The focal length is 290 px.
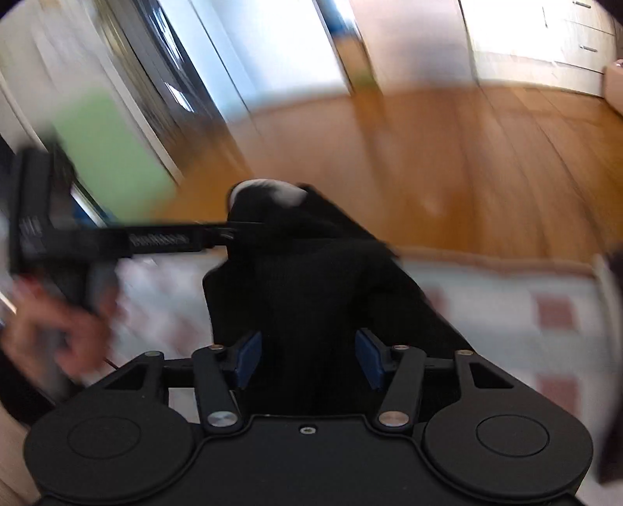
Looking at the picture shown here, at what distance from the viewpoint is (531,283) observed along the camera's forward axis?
32.8 centimetres

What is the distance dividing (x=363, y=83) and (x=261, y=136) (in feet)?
1.844

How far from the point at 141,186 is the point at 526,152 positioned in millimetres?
1351

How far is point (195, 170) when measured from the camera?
1128mm

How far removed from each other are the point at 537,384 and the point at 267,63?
1.723 meters

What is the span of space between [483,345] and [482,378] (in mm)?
297

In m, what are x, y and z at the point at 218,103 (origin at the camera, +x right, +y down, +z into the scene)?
(-0.601, -1.126, 1.646)

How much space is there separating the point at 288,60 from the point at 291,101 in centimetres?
24.3

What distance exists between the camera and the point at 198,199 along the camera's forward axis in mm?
901

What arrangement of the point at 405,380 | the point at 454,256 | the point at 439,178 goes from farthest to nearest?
the point at 439,178, the point at 454,256, the point at 405,380

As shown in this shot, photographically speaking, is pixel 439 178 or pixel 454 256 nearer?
pixel 454 256

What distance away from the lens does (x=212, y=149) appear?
124.1 centimetres

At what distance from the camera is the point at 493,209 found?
447 mm

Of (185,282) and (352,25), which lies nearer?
(185,282)

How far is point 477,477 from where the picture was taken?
1.39 inches

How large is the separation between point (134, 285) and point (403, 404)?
2.570ft

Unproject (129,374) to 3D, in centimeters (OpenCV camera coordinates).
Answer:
(-5.6, 3.2, 7.4)

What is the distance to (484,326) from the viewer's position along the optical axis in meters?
0.326

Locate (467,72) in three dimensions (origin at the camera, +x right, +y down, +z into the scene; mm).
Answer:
(690, -857, 880)

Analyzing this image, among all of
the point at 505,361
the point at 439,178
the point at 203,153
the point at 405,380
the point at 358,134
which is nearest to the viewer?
the point at 405,380

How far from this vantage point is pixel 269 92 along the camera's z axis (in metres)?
1.444

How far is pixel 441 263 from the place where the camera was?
41.6 centimetres

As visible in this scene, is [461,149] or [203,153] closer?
[461,149]
